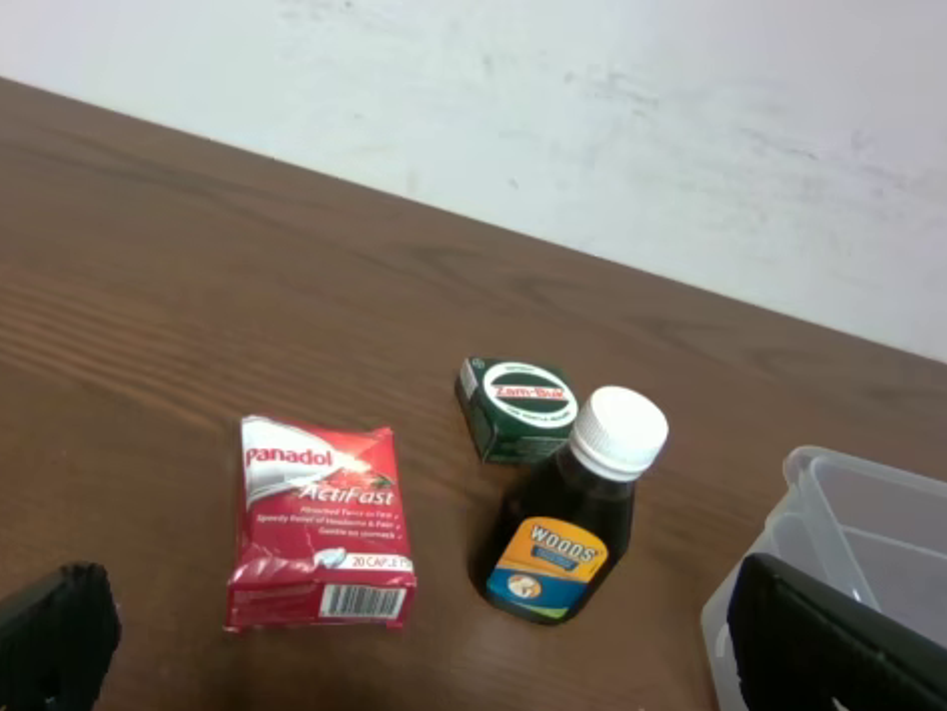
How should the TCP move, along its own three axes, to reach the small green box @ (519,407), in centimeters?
right: 6.2; down: 10.7; forward: 23.8
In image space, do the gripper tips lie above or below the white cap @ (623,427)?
below
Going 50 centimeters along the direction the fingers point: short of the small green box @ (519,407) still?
no
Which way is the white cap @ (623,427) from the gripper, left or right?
right
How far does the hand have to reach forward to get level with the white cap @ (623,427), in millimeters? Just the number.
120
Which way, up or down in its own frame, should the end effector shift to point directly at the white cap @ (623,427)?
down
